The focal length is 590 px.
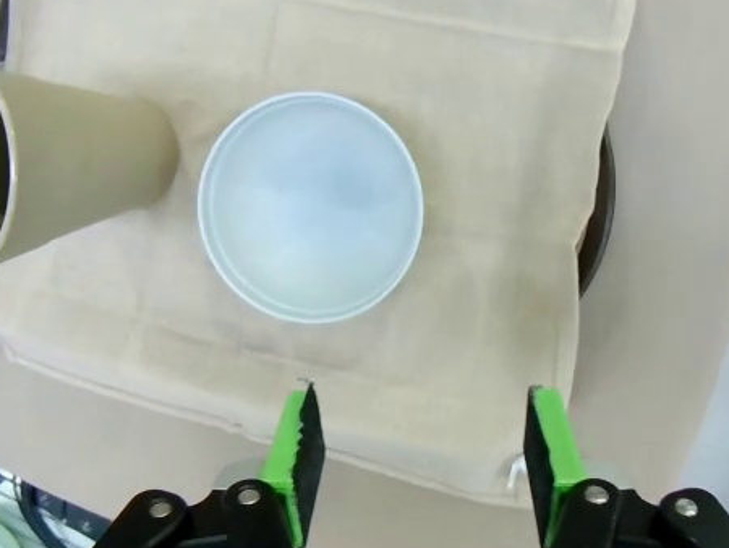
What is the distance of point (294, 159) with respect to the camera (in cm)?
32.9

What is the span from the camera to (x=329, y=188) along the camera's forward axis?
0.331 metres

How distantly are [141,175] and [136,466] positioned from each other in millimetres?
247

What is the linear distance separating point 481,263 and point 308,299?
0.106 m

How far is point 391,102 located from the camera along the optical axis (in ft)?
1.066

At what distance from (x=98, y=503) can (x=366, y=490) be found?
255mm

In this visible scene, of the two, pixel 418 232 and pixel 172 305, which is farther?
pixel 172 305

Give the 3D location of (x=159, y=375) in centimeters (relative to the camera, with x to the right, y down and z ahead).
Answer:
(-14.8, 7.3, 40.5)

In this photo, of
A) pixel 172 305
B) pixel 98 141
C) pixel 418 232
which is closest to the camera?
pixel 98 141

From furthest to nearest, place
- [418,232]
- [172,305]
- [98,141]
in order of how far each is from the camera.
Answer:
[172,305]
[418,232]
[98,141]

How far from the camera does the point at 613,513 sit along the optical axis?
3.68 inches

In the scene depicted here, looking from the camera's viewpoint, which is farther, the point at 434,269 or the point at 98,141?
the point at 434,269

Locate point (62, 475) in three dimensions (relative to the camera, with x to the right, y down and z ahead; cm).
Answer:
(-27.4, 18.2, 46.6)

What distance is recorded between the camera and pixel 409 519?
384 millimetres

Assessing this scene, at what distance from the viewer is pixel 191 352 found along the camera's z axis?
393 mm

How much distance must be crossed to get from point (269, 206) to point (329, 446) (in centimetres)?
16.2

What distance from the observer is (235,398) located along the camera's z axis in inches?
15.35

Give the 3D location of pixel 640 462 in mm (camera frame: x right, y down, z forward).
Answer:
(174, 121, 333)

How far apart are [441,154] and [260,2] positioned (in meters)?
0.145

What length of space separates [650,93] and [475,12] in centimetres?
10.8

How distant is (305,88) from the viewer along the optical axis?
33.4cm

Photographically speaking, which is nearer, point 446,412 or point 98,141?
point 98,141

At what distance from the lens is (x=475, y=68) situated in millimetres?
309
